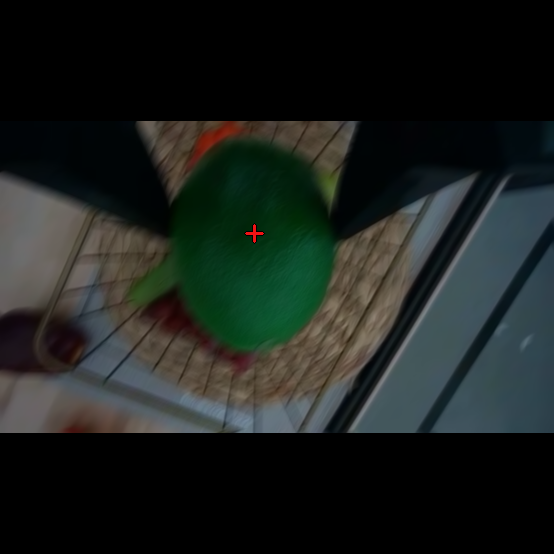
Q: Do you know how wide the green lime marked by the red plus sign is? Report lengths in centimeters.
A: 6.2
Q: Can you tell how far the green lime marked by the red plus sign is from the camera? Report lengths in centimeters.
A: 8.6
